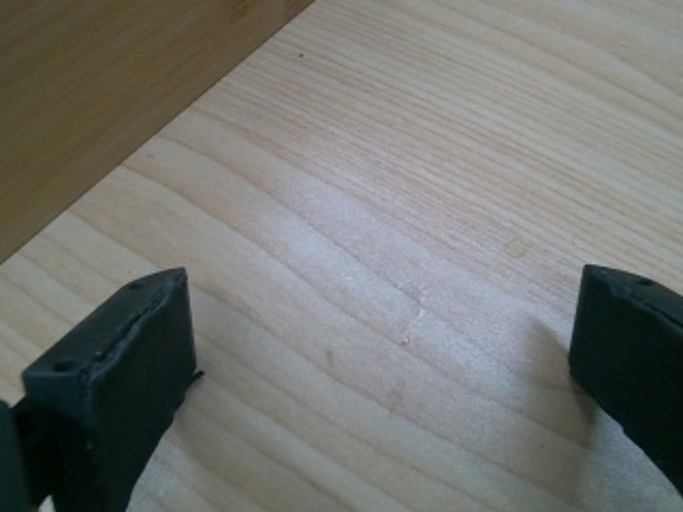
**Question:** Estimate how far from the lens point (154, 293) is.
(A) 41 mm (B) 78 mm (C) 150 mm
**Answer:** (B) 78 mm

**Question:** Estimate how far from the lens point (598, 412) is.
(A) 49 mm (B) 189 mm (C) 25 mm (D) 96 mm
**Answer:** (D) 96 mm

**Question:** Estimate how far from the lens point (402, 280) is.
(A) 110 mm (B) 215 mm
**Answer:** (A) 110 mm

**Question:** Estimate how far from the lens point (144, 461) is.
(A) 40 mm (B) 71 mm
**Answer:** (B) 71 mm

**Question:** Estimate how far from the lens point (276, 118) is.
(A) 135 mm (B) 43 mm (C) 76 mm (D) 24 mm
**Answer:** (A) 135 mm

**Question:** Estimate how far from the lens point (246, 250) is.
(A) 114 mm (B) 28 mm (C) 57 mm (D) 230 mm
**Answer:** (A) 114 mm

